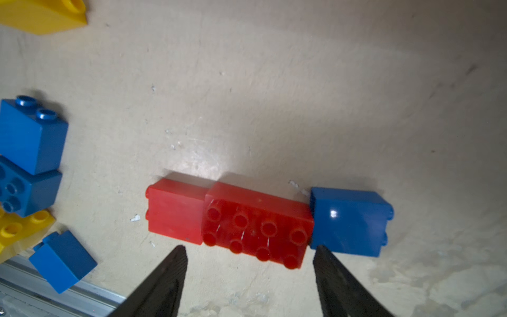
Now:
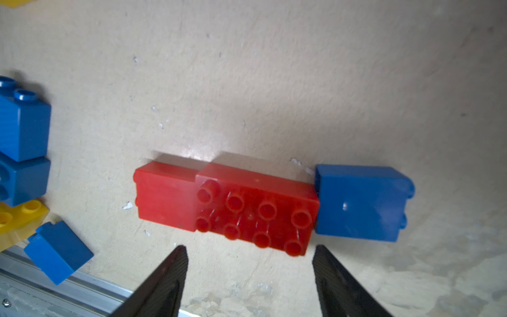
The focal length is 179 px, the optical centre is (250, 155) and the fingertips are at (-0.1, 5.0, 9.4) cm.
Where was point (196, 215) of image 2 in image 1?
[204, 230]
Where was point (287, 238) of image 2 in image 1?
[285, 253]
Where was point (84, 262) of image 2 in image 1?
[88, 271]
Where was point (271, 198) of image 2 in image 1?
[272, 217]
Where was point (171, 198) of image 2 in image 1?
[181, 213]
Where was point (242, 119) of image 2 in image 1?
[247, 146]
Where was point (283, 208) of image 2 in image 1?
[283, 226]
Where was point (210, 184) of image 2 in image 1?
[218, 203]
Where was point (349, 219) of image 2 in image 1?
[339, 236]
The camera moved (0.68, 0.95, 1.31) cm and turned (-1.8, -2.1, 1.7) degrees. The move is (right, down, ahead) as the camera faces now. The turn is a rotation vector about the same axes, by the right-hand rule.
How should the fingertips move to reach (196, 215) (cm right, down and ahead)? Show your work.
Match in image 1: (204, 230)
Lens distortion: small
With the camera's turn undone = (204, 230) rotated by (1.8, 2.1, -1.7) degrees = (214, 224)
Shift in x = 214 - 196 = 18 px
Pixels from centre = 214 - 250 = -36 px
Depth = (focal length × move right - pixels from centre × move ahead) / shift = (179 × 0.68 - (-36) × 1.31) / 18 = (121.72 - (-47.16)) / 18 = 168.88 / 18 = 9.4 cm
Right of the camera ≈ -2.9 cm
Down from the camera ≈ 2.9 cm
From the fingertips = (right, down, depth) - fingertips = (-2.9, 2.9, 9.4) - (-0.1, 5.0, 9.4) = (-2.8, -2.1, 0.0) cm
Would the fingertips close on that exact spot? no
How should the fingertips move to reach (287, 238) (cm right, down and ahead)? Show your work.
Match in image 1: (285, 253)
Lens distortion: small
With the camera's turn undone = (285, 253) rotated by (1.8, 2.1, -1.7) degrees = (294, 245)
Shift in x = 294 - 287 = 7 px, too small to triangulate
Depth ≈ 9.2 cm
Right of the camera ≈ 1.9 cm
Down from the camera ≈ 4.0 cm
From the fingertips = (right, down, depth) - fingertips = (1.9, 4.0, 9.2) - (-0.1, 5.0, 9.4) = (2.0, -1.0, -0.2) cm
Would the fingertips close on that exact spot? maybe
